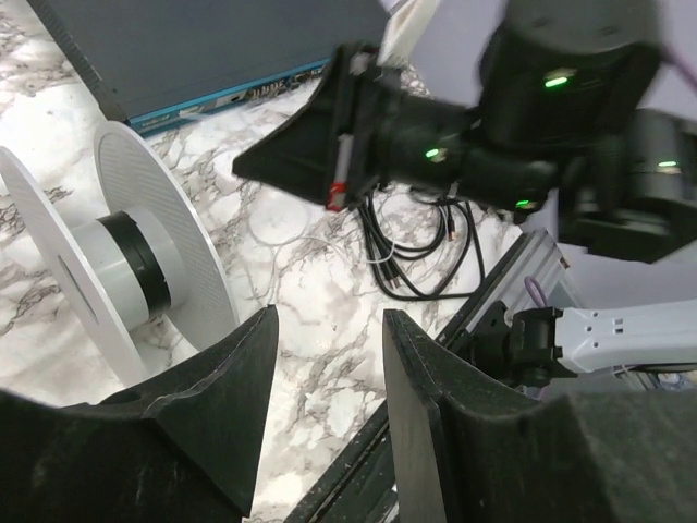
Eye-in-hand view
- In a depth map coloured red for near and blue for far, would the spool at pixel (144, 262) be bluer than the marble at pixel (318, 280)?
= no
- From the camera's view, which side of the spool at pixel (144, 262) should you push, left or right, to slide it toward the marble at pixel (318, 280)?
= left
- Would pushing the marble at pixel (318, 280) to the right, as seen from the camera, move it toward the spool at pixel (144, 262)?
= no
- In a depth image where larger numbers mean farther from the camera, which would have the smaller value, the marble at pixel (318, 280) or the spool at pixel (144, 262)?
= the spool
